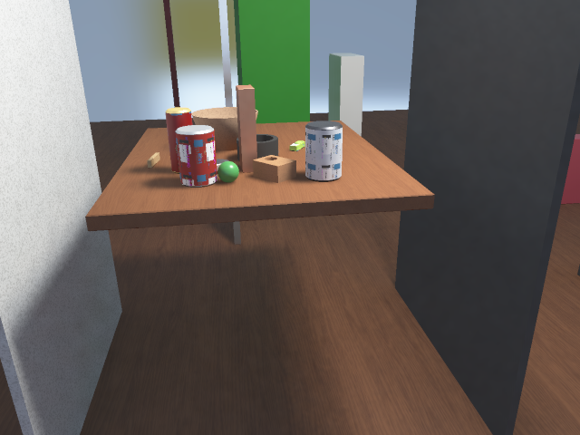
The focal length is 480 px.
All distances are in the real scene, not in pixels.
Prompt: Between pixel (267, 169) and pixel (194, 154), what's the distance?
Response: 6 inches

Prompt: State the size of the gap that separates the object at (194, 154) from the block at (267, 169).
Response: 3 inches

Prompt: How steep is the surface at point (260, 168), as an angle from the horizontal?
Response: 90 degrees

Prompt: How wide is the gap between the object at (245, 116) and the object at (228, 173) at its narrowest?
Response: 2 inches

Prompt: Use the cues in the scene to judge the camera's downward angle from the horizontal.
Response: 22 degrees

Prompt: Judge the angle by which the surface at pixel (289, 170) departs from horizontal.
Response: 90 degrees

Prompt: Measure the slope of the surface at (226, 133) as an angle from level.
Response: 63 degrees

